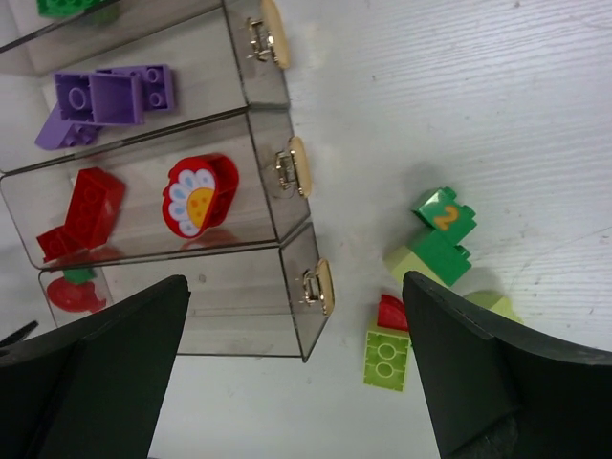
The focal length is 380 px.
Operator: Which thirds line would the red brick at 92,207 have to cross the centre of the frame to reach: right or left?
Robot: Right.
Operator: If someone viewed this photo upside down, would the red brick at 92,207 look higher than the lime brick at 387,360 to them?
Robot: No.
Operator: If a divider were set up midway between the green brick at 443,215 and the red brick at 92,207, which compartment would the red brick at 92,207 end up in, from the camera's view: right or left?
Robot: Left.
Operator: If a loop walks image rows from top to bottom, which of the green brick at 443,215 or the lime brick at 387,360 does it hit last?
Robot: The lime brick.
